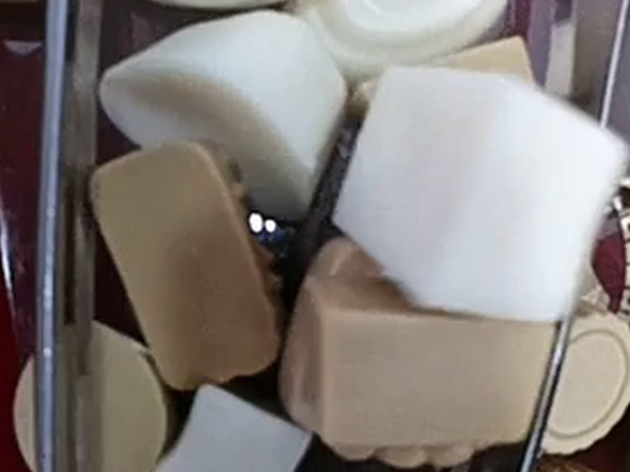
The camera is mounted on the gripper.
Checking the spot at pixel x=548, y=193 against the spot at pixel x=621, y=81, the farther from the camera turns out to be the spot at pixel x=621, y=81.
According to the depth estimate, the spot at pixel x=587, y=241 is 67 mm from the camera.
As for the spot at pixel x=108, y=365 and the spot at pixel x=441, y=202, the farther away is the spot at pixel x=108, y=365.
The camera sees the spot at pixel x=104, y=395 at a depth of 92 mm.
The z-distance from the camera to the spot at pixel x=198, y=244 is 89 mm.
